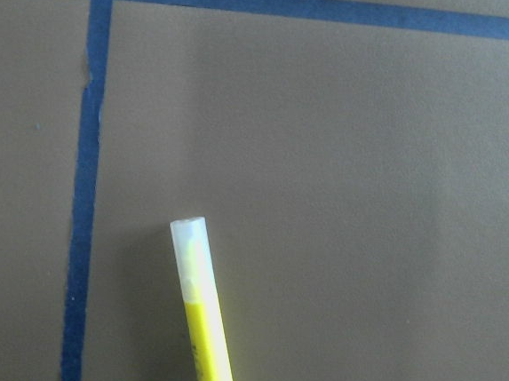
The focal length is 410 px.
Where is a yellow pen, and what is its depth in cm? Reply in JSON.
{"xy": [197, 321], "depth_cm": 17.8}
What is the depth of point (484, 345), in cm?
19.6
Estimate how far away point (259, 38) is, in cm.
18.8
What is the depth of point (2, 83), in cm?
18.6
